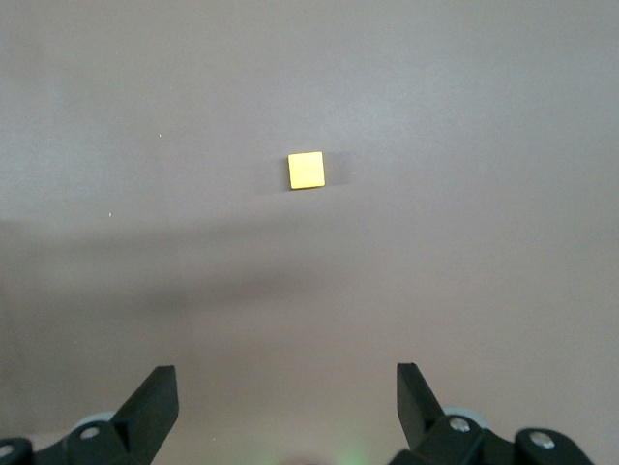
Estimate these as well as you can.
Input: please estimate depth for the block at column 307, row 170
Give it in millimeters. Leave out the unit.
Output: 564
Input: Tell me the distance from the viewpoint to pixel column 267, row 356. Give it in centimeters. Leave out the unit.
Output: 66.2
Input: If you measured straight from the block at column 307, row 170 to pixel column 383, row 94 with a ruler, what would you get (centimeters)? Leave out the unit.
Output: 17.0
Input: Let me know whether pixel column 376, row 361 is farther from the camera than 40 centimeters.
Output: Yep
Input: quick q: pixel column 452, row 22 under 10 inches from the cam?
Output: Nope
